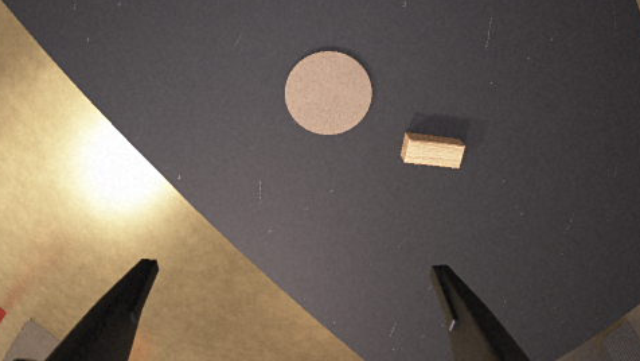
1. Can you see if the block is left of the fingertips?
No.
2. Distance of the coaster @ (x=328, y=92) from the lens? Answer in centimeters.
39.4 cm.
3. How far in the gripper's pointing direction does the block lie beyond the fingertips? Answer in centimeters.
26.5 cm.
